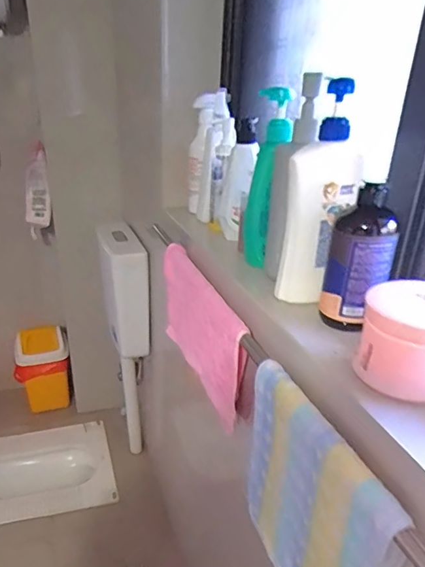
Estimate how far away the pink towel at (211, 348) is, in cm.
82.1
